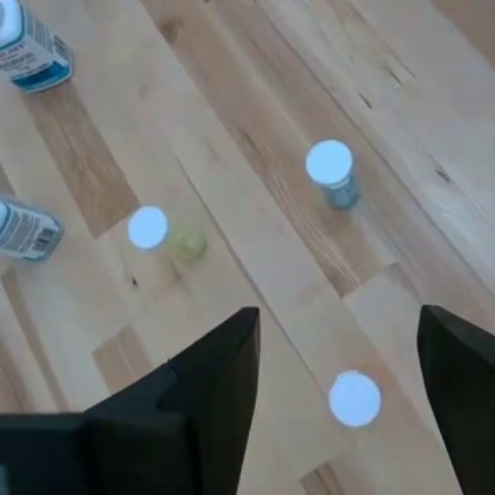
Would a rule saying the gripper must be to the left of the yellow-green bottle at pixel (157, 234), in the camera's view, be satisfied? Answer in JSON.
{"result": "no"}
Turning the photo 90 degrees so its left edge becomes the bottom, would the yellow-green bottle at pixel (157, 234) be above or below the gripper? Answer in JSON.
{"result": "below"}
